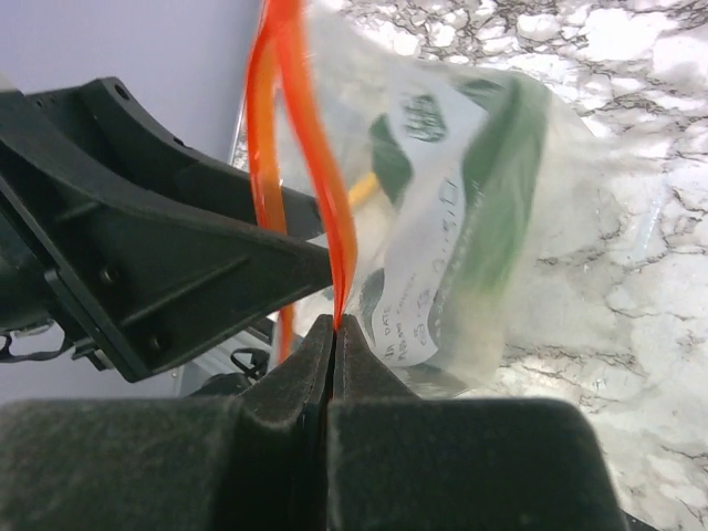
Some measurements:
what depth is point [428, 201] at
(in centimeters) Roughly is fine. The depth is 23 cm.
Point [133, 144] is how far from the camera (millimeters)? 185 mm from the camera.
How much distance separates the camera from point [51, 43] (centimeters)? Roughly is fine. I'd say 47 cm.
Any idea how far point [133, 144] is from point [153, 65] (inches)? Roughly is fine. ~18 in
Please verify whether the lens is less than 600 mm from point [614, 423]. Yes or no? Yes
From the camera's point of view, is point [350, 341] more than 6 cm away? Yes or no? Yes
